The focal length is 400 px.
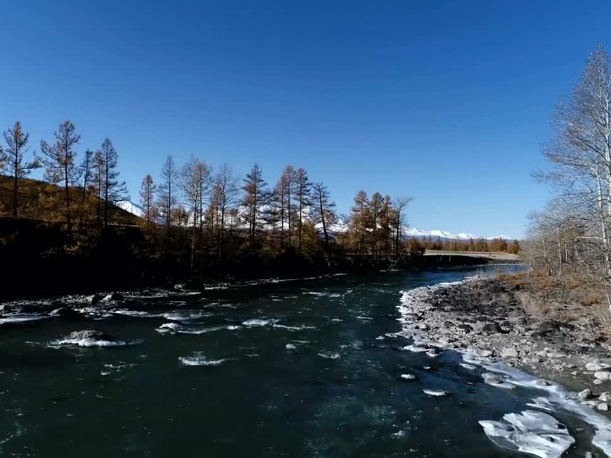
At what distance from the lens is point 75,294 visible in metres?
26.9

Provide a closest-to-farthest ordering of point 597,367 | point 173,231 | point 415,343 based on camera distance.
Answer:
point 597,367, point 415,343, point 173,231

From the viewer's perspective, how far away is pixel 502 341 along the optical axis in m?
14.8

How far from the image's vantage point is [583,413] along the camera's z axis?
8805 mm

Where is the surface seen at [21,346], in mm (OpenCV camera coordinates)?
(-9978, 4134, 13597)

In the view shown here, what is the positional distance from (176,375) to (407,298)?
1981cm

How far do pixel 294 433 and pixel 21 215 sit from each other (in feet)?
128

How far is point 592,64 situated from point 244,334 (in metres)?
16.2

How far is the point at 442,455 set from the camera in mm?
7153

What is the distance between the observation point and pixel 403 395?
9.98 m

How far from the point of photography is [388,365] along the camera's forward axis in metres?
12.5

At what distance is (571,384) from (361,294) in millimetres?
20634

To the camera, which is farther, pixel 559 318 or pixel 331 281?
pixel 331 281

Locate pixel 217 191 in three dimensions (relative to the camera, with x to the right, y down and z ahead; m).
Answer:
(-9.29, -3.97, 41.92)

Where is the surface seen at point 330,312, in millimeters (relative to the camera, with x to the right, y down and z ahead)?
(1305, 4615, 22230)

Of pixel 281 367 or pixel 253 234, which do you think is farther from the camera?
pixel 253 234

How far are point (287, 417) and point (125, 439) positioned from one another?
128 inches

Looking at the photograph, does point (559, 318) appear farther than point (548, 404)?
Yes

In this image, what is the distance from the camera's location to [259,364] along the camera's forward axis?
40.4 ft

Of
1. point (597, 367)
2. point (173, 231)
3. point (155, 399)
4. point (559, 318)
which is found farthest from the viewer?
point (173, 231)

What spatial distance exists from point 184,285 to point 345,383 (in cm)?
2510

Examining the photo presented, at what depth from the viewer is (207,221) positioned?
4242cm

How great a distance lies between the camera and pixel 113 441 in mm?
7276
